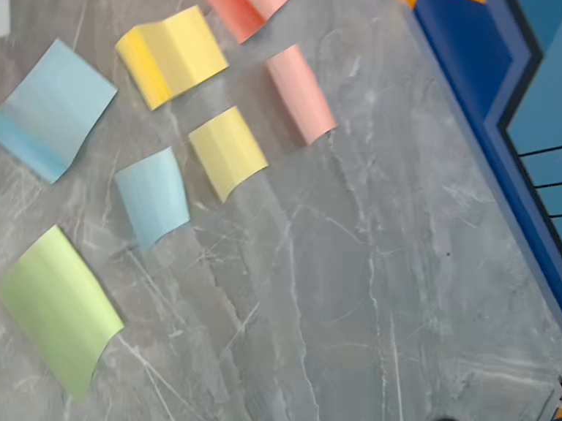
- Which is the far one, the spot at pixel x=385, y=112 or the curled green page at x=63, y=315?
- The spot at pixel x=385, y=112 is deeper.
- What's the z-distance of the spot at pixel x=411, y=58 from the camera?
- Close to 53.1 cm.
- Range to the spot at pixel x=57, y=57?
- 29.9 cm, roughly.
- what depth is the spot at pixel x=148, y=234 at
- Depth: 33.5 cm.
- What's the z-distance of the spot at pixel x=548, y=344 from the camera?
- Roughly 60.4 cm from the viewpoint.
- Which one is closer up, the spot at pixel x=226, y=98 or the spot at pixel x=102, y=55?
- The spot at pixel x=102, y=55 is in front.
